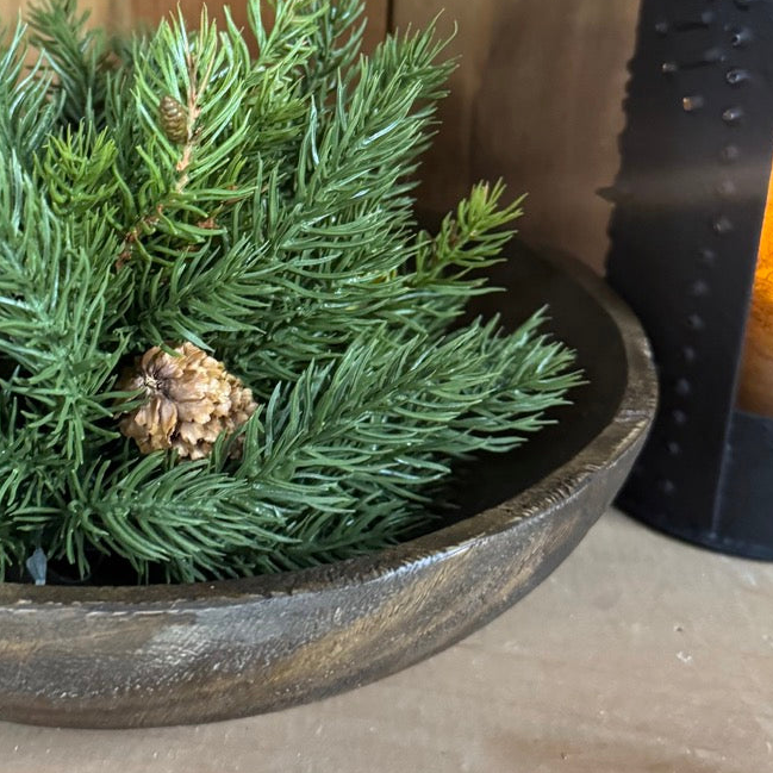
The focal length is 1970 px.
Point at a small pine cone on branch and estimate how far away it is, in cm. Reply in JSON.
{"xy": [184, 400], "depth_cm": 49.1}
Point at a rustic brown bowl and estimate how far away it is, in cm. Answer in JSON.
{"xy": [181, 623], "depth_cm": 44.2}
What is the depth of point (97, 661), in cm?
44.8
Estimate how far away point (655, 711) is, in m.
0.526
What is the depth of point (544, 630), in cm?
55.9
